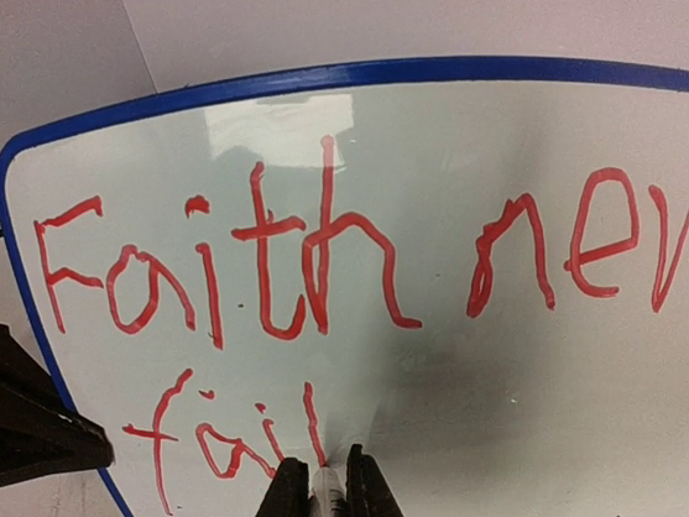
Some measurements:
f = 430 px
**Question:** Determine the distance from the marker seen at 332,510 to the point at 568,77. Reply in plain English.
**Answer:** approx 10.9 cm

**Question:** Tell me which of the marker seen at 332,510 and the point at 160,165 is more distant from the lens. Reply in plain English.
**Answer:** The point at 160,165 is the more distant one.

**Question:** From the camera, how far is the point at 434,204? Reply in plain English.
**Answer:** The camera is 10.1 cm from the point at 434,204.

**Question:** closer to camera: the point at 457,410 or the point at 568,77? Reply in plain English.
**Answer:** The point at 568,77 is closest.

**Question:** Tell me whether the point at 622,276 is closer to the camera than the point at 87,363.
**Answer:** yes

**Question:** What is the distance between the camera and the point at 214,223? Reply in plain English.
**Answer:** 10.8 cm, roughly.

